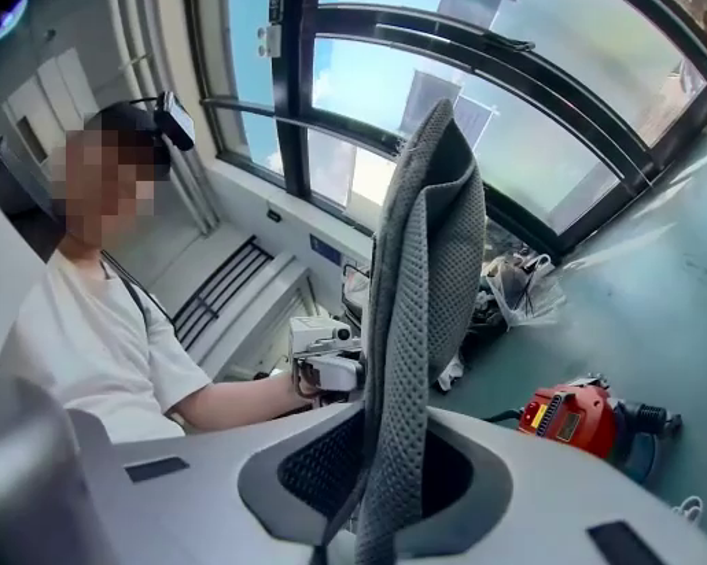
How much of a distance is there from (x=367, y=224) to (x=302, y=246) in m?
0.912

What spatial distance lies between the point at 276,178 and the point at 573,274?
121.32 inches

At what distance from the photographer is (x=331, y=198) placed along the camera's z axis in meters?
2.165

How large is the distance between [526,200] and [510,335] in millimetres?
947

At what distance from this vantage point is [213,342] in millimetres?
2243

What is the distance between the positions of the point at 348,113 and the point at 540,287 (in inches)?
75.65

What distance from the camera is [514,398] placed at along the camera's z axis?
84.5cm

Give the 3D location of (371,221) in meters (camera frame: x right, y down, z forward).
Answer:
(0.172, -0.618, 2.057)

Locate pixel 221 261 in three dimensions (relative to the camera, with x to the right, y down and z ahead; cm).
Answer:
(-200.3, -34.1, 295.3)

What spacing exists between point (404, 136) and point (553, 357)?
1.644 metres

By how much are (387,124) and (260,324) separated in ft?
8.402

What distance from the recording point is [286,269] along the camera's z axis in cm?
289.1

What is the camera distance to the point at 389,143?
4.480 feet

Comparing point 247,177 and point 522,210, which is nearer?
point 522,210

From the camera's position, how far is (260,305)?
2606 mm

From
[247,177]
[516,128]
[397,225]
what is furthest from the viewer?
[247,177]

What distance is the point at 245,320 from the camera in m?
2.487

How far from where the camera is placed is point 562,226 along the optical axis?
0.942m

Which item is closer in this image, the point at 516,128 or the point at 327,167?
the point at 516,128

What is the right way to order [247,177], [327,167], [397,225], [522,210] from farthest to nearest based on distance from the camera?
[247,177] > [327,167] > [522,210] > [397,225]

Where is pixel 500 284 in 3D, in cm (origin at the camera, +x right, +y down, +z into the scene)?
(108.0, 0.1, 130.9)

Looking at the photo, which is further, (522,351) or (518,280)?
(518,280)

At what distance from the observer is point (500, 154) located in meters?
0.955
